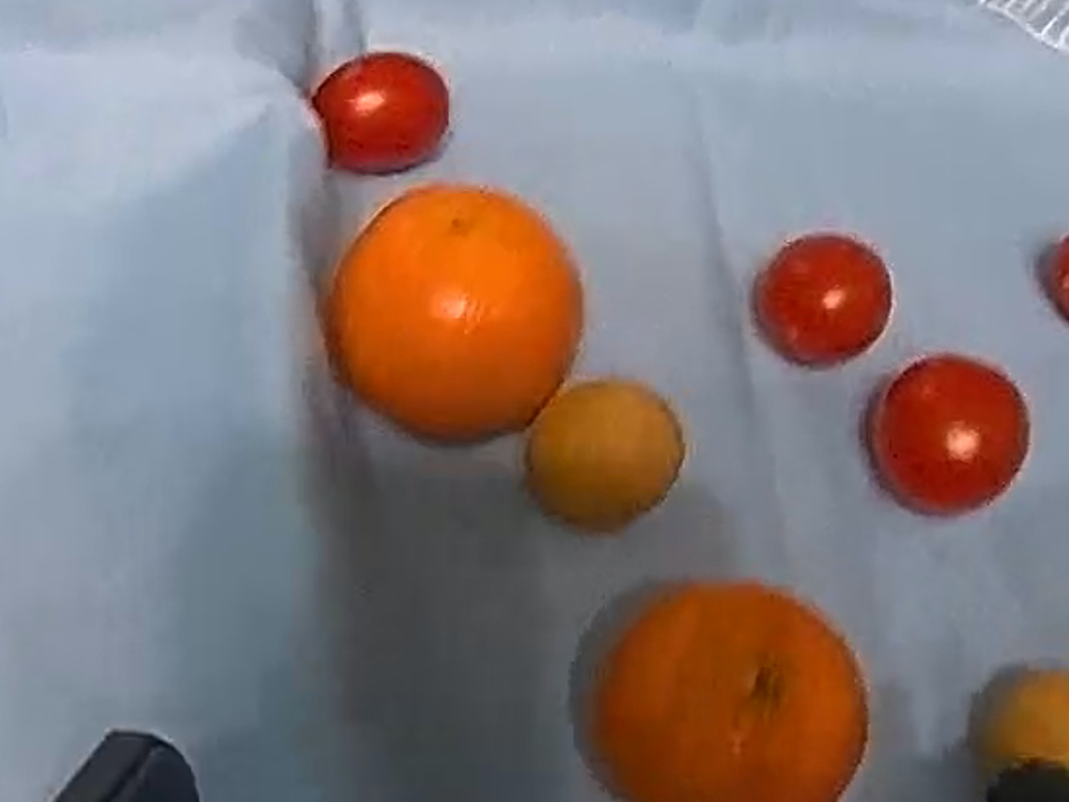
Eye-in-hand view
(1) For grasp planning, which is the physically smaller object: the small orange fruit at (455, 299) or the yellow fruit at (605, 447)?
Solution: The yellow fruit.
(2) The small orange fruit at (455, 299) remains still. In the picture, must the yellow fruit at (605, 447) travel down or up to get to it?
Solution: Up.
